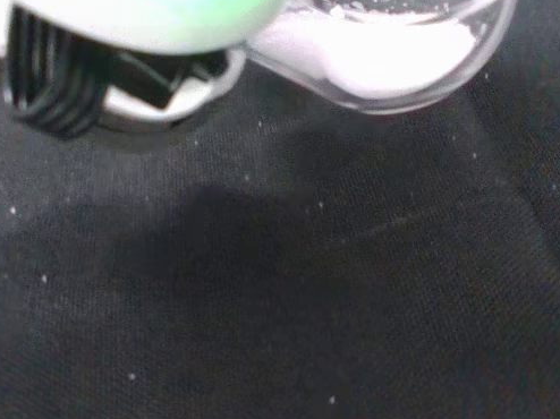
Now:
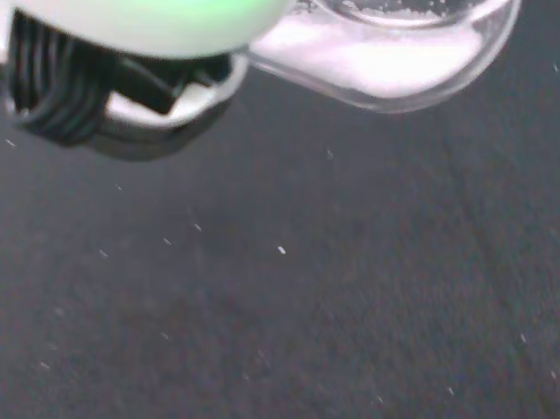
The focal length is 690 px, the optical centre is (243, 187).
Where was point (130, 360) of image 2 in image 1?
out of view
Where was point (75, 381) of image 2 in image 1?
out of view
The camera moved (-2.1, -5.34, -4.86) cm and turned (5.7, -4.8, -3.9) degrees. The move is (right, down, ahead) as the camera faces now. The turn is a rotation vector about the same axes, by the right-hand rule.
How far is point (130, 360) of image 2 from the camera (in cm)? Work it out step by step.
Match in image 1: out of view, so can't triangulate
Depth by eye: about 20.3 cm
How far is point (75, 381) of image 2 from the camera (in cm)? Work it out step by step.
Match in image 1: out of view, so can't triangulate
Depth by eye: about 20.0 cm
